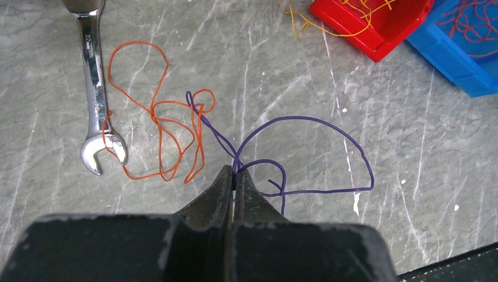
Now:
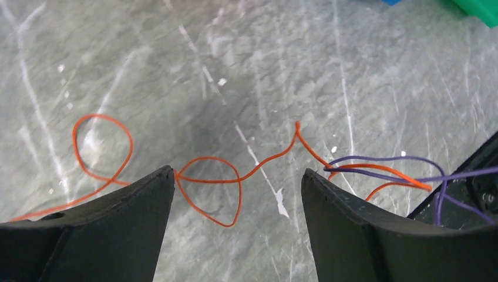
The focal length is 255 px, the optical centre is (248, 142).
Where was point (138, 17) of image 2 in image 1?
[310, 58]
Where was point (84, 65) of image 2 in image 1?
[274, 75]
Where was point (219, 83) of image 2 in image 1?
[342, 110]
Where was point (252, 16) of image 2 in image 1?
[374, 76]
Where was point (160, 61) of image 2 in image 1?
[313, 86]
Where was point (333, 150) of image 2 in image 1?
[402, 182]
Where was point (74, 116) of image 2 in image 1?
[260, 101]
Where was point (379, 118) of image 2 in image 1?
[443, 173]
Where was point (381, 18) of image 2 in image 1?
[464, 102]
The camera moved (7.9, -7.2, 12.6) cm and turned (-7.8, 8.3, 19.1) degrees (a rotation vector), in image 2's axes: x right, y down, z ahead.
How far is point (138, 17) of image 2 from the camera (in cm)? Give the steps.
Same point in image 1: (310, 58)
Lens distortion: small
Without the rotation = (310, 58) rotated by (7.8, -8.3, -19.1) degrees = (237, 9)
Disparity in x = 237 − 138 = 99 px
Pixels from centre = 237 − 248 = -11 px
Depth = (focal length × move right − pixels from centre × move ahead) / disparity = (255 × 7.9 − (-11) × 12.6) / 99 = (2014.5 − (-138.6)) / 99 = 2153.1 / 99 = 21.7 cm
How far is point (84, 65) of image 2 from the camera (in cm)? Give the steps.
Same point in image 1: (274, 75)
Lens distortion: small
Without the rotation = (274, 75) rotated by (7.8, -8.3, -19.1) degrees = (207, 38)
Disparity in x = 207 − 84 = 123 px
Pixels from centre = 207 − 248 = -41 px
Depth = (focal length × move right − pixels from centre × move ahead) / disparity = (255 × 7.9 − (-41) × 12.6) / 123 = (2014.5 − (-516.6)) / 123 = 2531.1 / 123 = 20.6 cm
